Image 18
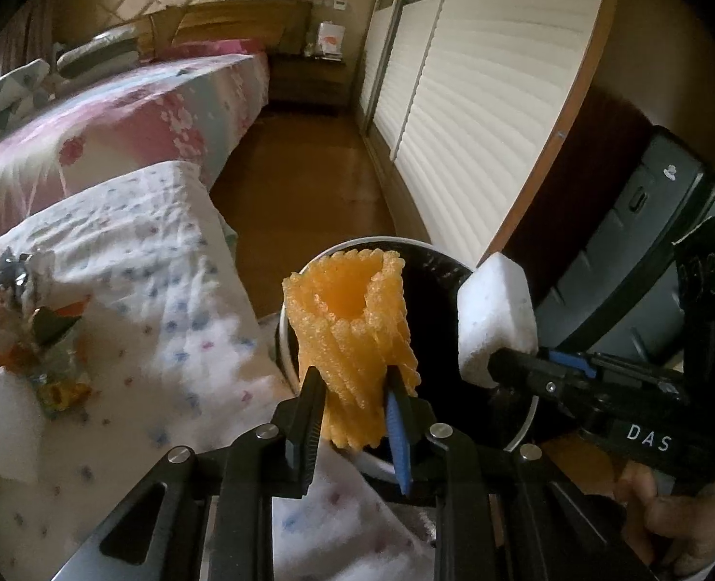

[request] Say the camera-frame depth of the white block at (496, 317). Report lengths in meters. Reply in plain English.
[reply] Its depth is about 0.153 m.
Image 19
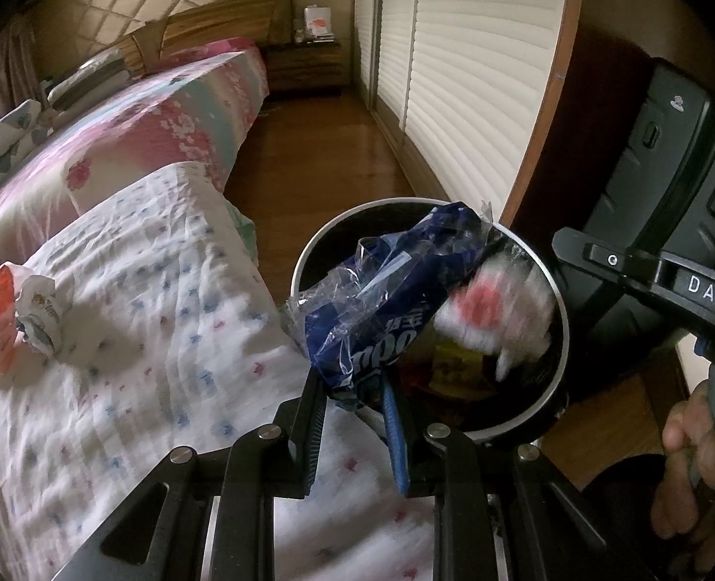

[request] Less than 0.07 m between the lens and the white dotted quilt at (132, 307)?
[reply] No.
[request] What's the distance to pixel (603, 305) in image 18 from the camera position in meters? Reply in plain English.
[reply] Roughly 0.371 m from the viewpoint.
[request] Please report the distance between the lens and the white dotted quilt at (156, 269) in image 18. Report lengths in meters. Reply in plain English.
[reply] I'd estimate 0.163 m.
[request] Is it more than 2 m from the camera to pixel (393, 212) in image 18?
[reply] No.
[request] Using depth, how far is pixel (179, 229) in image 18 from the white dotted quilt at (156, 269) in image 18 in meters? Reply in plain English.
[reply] 0.041 m
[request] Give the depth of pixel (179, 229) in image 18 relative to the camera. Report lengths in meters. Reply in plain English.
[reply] Estimated at 0.190 m.
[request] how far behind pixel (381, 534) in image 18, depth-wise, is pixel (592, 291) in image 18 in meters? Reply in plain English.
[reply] Depth difference is 0.299 m.
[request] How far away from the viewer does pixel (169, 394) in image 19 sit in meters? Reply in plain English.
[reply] Its depth is about 0.123 m.
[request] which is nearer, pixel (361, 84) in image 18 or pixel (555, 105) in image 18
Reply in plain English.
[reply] Pixel (555, 105) in image 18, it seems.
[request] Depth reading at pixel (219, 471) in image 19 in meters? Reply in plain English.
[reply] Around 0.062 m.
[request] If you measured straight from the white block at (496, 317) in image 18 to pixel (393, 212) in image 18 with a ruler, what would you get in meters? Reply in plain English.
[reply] It's about 1.013 m.
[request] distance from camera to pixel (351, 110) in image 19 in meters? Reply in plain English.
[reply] Around 1.708 m.
